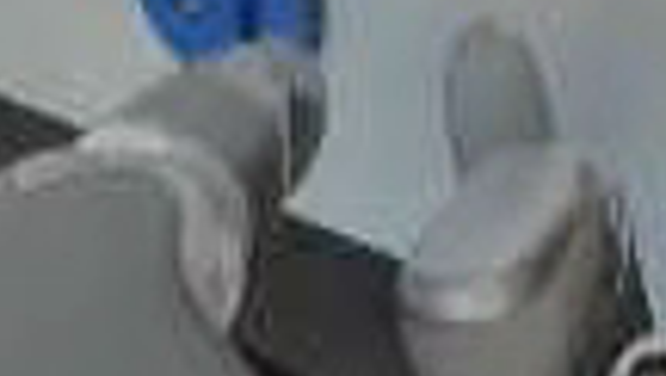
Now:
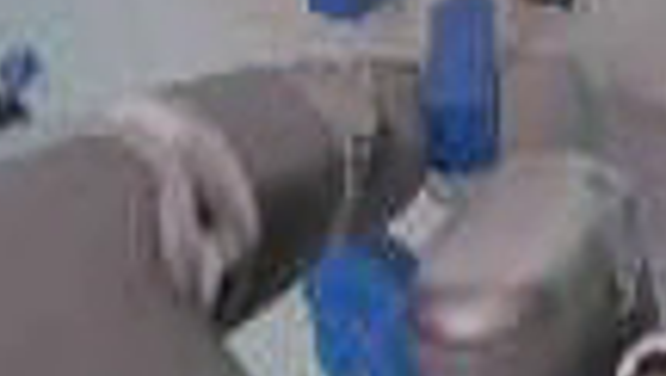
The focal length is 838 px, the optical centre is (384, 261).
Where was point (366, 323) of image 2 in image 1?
out of view
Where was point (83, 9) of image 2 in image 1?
out of view
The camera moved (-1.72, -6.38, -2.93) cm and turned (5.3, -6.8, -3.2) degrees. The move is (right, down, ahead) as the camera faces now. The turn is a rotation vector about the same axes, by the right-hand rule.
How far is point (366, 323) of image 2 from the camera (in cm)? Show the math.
In image 1: out of view, so can't triangulate
Depth ~ 23.2 cm
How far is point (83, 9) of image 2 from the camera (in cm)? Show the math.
In image 1: out of view, so can't triangulate
Depth ~ 27.1 cm
